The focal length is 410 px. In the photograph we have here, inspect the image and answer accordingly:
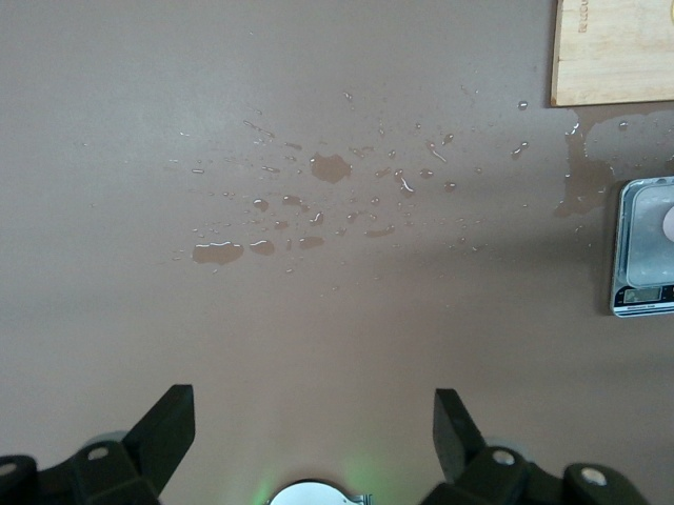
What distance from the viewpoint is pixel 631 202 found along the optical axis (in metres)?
0.545

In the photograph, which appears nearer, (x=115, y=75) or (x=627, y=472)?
(x=115, y=75)

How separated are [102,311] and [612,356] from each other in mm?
793

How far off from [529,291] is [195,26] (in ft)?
1.925

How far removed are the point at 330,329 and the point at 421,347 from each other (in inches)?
5.72

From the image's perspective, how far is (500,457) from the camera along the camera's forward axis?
0.104 m

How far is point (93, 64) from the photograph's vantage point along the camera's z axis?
0.515 meters

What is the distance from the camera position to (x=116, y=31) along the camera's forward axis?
505 millimetres

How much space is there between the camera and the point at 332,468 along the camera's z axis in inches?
27.05

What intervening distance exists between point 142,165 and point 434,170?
397 mm

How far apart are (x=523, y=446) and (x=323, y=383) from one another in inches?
14.18

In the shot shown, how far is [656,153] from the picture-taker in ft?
1.844

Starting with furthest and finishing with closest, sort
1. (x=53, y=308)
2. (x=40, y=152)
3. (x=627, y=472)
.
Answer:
(x=627, y=472), (x=53, y=308), (x=40, y=152)

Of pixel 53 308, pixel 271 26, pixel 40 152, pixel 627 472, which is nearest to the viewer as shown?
pixel 271 26

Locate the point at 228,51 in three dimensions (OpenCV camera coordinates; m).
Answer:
(-0.142, -0.262, 0.514)

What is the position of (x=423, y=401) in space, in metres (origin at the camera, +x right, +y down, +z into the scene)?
(0.135, 0.233, 0.657)

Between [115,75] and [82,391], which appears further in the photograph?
[82,391]

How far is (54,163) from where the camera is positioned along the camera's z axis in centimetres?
54.6

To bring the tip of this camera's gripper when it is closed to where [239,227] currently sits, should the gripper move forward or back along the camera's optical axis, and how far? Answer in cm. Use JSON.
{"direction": "forward", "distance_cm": 41.1}

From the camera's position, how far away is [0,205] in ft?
1.833

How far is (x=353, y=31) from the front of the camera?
511 mm

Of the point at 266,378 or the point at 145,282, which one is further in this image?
the point at 266,378

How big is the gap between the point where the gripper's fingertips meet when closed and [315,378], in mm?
495

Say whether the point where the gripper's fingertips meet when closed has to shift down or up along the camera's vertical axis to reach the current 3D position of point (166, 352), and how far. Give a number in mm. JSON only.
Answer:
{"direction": "down", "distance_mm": 85}

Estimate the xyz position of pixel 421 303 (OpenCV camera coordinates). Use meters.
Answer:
(0.122, 0.070, 0.612)

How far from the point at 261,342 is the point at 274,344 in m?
0.019

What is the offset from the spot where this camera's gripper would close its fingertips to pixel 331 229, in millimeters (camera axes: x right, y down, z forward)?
(-3, -101, 415)
